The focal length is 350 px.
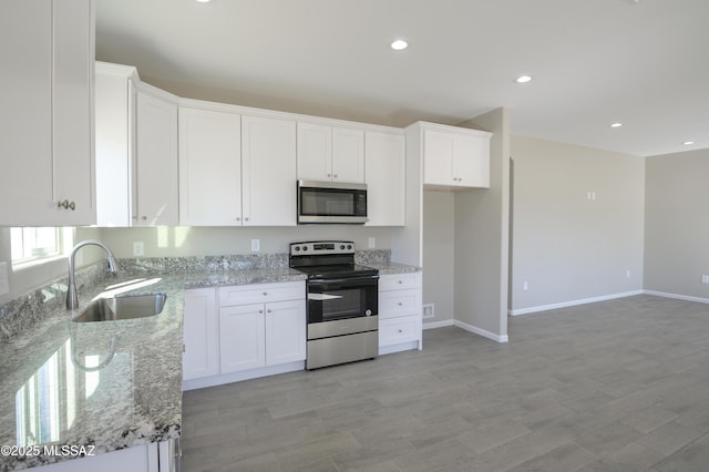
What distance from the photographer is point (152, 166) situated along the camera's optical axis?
8.68 ft

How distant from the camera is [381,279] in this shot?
138 inches

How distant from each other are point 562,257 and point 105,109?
603 cm

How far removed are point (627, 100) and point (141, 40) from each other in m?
4.52

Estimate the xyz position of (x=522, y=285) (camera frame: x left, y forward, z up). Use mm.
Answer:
(-2484, 5125, -730)

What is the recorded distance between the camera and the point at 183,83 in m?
3.19

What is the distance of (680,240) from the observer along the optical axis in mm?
6195

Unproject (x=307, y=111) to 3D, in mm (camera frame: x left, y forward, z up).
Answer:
(501, 3688, 1327)

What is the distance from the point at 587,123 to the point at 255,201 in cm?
423

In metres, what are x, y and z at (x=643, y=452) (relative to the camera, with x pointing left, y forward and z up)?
(-1.73, 2.07, -1.29)

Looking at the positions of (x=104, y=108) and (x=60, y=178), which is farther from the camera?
(x=104, y=108)

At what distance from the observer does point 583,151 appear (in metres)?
5.72

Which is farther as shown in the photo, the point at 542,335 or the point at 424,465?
the point at 542,335

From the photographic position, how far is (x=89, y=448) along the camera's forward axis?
737 millimetres

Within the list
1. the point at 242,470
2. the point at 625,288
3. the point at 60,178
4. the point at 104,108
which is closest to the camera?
the point at 60,178

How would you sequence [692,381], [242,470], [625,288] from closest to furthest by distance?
[242,470]
[692,381]
[625,288]

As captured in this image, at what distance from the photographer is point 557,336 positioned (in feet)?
13.7

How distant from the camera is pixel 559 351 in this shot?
12.1 ft

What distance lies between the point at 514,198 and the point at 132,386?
508 centimetres

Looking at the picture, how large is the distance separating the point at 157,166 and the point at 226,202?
599 millimetres

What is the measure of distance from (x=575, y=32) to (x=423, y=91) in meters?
1.33

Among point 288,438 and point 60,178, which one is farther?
point 288,438

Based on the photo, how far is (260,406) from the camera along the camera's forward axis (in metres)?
2.59
